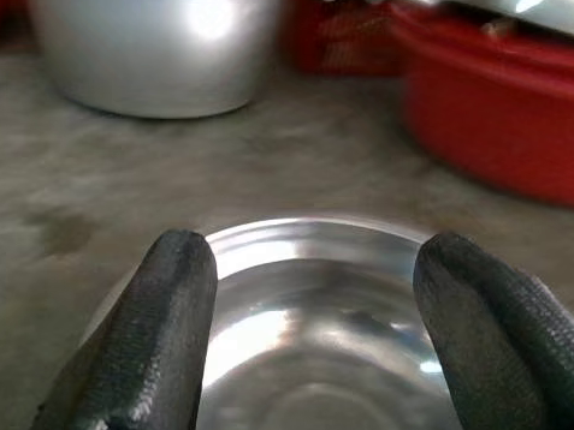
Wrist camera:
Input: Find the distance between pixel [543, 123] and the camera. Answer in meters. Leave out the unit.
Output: 0.30
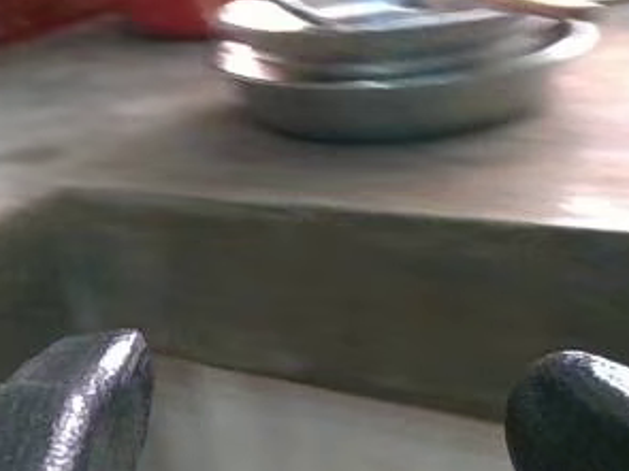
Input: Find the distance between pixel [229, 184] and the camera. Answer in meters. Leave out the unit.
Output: 0.34
